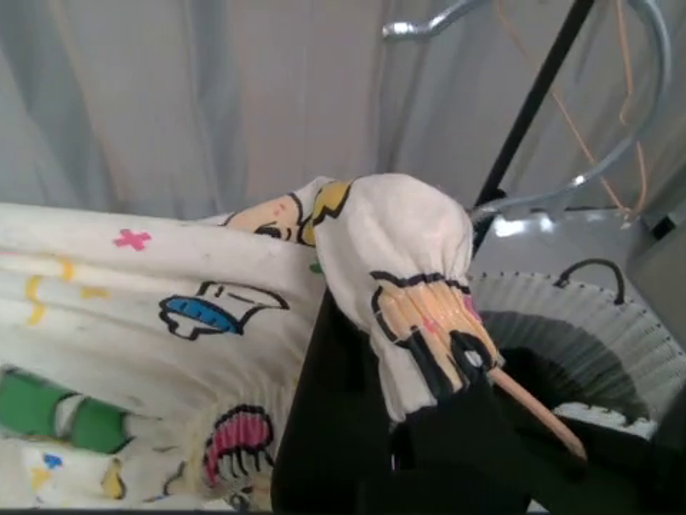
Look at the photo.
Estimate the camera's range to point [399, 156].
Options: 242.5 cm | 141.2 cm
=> 141.2 cm
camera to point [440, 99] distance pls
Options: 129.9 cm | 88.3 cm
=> 129.9 cm
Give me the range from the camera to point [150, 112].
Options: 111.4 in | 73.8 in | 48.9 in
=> 48.9 in
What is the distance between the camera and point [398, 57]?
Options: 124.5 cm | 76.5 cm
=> 124.5 cm
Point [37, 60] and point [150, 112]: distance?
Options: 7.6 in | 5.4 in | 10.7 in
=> 10.7 in
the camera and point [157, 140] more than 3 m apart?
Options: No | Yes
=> No
